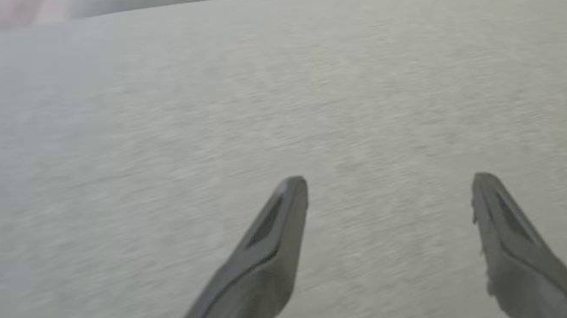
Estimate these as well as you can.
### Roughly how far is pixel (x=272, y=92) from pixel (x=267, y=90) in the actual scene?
0.003 m

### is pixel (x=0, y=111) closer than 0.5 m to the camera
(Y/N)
Y

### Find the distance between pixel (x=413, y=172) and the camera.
0.168 m

